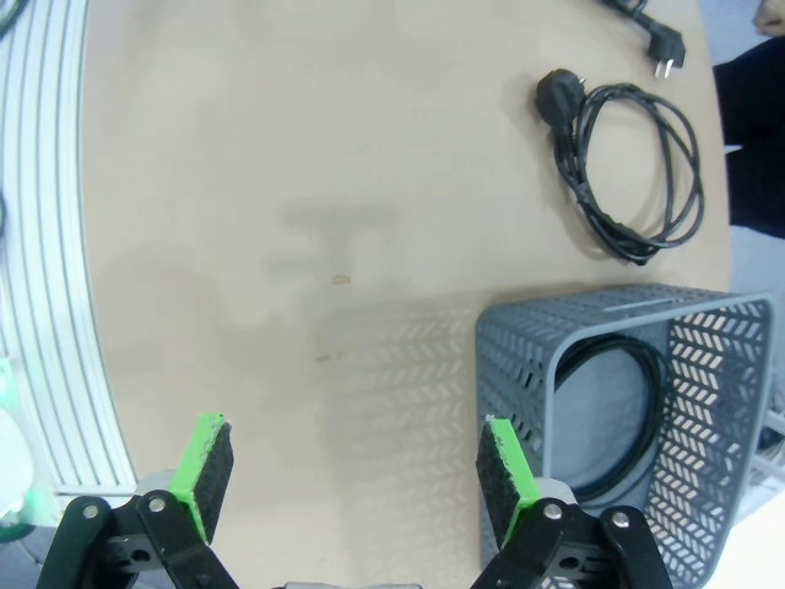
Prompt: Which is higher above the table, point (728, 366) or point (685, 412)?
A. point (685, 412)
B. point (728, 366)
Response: B

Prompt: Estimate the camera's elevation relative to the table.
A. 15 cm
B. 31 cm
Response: B

